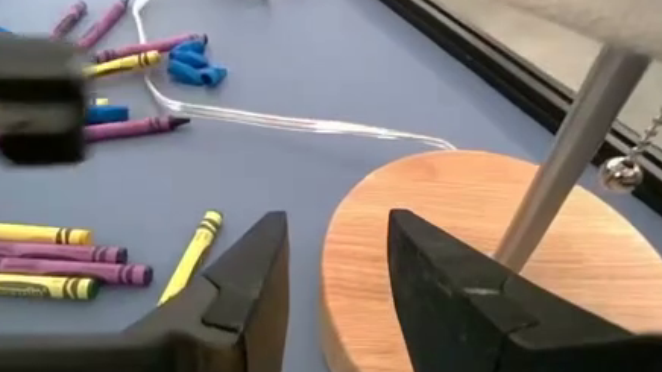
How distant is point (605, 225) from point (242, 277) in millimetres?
191

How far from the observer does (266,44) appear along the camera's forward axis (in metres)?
0.354

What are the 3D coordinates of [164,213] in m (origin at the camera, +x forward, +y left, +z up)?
(0.243, 0.084, -0.014)

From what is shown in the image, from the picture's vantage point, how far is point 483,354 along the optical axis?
0.225 feet

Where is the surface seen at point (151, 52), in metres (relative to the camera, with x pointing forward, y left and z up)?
(0.312, 0.119, 0.088)

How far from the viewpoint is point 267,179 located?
0.263 m

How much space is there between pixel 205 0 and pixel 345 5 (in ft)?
0.378

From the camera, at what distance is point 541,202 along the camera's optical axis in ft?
0.527

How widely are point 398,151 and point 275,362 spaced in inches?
8.32

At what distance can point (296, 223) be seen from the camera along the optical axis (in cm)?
24.5

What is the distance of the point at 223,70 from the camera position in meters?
0.321

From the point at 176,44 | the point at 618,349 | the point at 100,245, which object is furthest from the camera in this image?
the point at 176,44

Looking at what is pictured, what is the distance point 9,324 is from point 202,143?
13.1 cm

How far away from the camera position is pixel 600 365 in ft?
0.158

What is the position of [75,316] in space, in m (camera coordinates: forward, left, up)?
(0.202, 0.108, -0.055)

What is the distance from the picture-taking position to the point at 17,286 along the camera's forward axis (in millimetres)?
202

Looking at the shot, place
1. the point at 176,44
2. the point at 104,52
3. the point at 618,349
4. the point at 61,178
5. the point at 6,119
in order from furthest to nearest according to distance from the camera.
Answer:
the point at 176,44 → the point at 104,52 → the point at 61,178 → the point at 6,119 → the point at 618,349

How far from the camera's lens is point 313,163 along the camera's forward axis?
0.275m

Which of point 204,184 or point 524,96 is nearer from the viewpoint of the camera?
point 204,184

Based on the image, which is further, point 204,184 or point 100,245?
point 204,184

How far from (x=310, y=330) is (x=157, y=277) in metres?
0.072

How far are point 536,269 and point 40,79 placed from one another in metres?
0.187

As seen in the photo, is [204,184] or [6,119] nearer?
[6,119]
